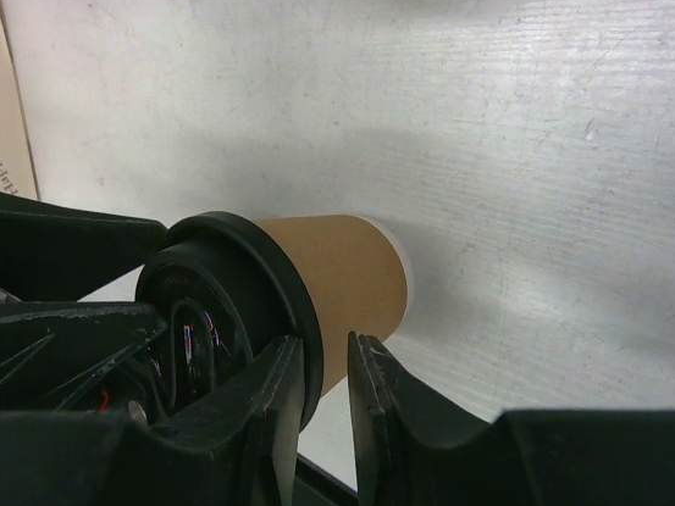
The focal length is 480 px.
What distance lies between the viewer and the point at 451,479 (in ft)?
0.146

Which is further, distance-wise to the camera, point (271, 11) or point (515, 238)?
point (271, 11)

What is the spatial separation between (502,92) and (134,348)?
0.545 ft

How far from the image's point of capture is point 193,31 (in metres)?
0.283

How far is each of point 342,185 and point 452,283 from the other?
7.2cm

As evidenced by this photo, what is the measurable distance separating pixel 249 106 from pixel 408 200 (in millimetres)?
111

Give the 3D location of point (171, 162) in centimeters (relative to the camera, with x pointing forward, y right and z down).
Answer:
(32.5, -11.3, -6.1)

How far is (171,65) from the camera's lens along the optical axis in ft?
0.994

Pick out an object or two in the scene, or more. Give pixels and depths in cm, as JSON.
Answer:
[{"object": "cup wall", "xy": [342, 277], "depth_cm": 17.4}]

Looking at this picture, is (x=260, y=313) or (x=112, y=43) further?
(x=112, y=43)

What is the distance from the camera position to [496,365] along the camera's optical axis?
20.7 cm

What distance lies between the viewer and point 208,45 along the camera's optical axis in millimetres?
278

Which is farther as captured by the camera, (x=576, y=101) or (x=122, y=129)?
(x=122, y=129)

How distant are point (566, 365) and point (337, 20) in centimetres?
17.8

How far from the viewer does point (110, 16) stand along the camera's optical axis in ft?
1.096

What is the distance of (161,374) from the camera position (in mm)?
178

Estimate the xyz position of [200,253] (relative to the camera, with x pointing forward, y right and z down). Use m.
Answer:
(0.154, -0.044, 0.000)

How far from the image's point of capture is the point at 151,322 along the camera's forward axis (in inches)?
6.63
